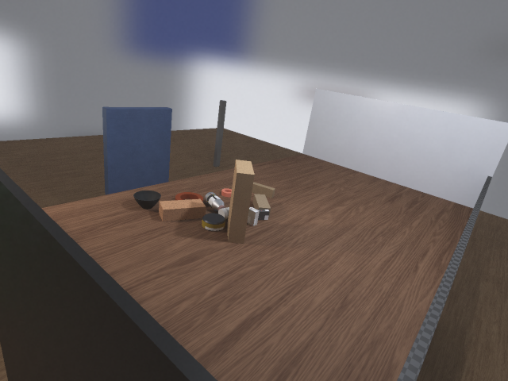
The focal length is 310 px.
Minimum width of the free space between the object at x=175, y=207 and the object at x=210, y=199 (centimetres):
4
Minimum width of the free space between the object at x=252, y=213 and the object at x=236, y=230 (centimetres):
2
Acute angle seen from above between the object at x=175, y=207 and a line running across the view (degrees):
26
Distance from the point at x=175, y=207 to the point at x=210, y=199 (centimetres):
17
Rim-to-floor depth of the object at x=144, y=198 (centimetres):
5
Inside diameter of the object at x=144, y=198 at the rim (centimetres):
10
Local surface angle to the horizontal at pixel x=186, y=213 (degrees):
90
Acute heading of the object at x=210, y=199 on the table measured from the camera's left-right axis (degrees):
59
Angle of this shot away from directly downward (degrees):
69
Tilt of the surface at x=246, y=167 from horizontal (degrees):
0
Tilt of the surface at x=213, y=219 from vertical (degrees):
88
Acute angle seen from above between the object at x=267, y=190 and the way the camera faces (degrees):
67
